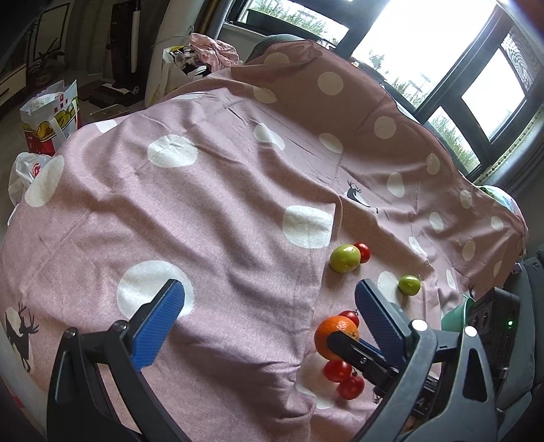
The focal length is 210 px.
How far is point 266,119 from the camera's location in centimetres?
38.4

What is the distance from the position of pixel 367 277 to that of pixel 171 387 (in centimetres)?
27.6

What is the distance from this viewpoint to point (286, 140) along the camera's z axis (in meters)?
0.375

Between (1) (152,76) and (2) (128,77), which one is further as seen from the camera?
(2) (128,77)

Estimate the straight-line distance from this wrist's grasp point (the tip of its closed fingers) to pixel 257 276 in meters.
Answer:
0.071

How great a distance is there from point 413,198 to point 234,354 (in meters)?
0.550

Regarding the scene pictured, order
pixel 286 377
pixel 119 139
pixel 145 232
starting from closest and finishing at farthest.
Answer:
pixel 286 377
pixel 145 232
pixel 119 139

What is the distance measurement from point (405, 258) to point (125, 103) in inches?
52.89

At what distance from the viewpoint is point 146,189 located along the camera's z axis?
0.636ft

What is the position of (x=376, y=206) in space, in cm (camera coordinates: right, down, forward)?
(21.4, -3.4, 39.3)

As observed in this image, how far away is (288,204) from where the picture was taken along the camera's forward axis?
25.4 cm

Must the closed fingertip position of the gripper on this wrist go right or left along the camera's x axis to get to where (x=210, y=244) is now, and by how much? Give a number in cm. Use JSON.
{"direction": "left", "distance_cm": 6.1}

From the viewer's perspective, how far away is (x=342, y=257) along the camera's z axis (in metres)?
0.236

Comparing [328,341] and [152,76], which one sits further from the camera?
[152,76]

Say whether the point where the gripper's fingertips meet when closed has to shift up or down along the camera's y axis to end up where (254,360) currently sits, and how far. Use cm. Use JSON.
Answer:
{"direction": "down", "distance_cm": 6.5}

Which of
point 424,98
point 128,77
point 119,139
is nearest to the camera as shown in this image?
point 119,139

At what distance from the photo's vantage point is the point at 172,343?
0.412 ft

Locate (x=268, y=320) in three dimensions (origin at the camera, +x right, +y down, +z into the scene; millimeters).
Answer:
(-4, 85, 168)

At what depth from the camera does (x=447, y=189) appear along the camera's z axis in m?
0.494

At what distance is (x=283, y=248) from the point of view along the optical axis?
0.221m

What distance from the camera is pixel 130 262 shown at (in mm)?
150

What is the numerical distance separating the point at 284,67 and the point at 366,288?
21.30 inches

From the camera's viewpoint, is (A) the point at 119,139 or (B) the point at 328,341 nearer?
(B) the point at 328,341

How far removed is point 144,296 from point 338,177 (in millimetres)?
369

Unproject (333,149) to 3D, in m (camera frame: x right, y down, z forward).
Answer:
(0.138, -0.167, 0.446)

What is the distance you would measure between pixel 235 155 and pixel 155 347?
0.253 metres

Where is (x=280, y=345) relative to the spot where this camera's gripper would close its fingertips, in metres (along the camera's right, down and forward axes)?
(0.007, 0.066, 0.020)
